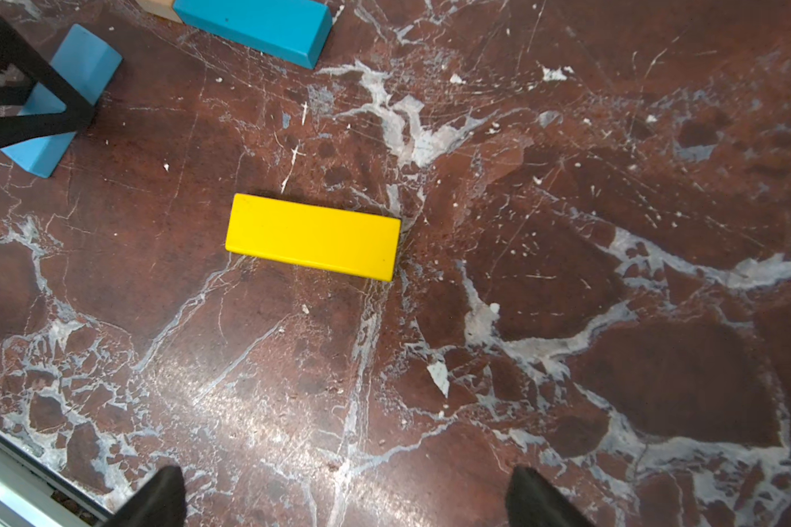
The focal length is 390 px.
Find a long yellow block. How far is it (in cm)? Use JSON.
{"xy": [342, 241], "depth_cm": 20.0}
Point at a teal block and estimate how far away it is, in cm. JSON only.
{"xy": [266, 19], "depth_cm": 21.9}
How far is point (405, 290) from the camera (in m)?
0.208
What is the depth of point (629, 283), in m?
0.192
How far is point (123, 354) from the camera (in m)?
0.229
